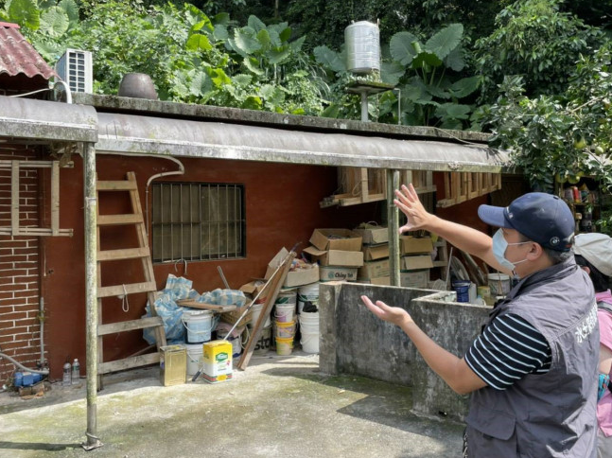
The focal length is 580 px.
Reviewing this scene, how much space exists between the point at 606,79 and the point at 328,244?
4597mm

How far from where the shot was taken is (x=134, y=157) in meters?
7.72

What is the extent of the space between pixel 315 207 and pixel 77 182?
3.82 meters

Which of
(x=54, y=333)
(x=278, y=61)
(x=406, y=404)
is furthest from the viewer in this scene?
(x=278, y=61)

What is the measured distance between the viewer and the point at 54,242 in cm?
708

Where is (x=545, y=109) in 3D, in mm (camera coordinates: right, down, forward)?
(3436, -1718, 8151)

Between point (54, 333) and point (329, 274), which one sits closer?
point (54, 333)

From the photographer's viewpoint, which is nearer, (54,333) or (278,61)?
(54,333)

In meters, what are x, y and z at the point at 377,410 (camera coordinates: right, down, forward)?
(0.72, 1.82, 5.85)

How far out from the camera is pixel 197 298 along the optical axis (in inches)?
313

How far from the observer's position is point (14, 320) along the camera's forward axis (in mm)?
6862

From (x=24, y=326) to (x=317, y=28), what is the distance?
13251 mm

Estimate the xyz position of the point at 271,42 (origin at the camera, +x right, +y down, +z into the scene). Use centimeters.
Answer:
(-89, -489, 1517)

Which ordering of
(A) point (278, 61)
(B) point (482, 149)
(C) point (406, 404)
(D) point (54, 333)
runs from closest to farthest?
(C) point (406, 404) < (D) point (54, 333) < (B) point (482, 149) < (A) point (278, 61)

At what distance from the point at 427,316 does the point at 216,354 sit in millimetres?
2646

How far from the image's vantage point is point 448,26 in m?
13.9

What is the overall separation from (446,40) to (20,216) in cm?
1067

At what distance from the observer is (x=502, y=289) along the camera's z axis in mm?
10575

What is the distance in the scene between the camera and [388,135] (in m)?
8.42

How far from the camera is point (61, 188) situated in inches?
281

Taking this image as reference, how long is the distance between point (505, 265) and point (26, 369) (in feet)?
19.8

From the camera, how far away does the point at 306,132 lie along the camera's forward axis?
23.3 ft
